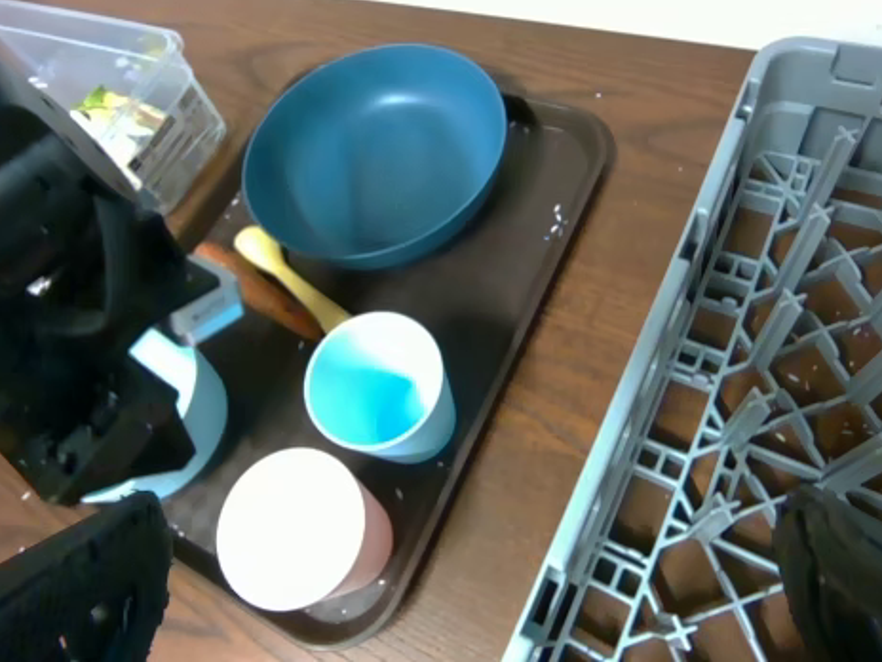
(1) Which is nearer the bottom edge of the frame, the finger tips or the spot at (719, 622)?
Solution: the spot at (719, 622)
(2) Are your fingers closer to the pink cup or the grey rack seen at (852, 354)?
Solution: pink cup
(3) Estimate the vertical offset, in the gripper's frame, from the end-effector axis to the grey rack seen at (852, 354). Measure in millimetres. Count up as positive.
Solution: -96
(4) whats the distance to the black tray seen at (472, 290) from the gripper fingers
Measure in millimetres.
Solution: 346
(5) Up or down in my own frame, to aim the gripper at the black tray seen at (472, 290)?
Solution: down
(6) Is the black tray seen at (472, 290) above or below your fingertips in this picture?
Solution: above
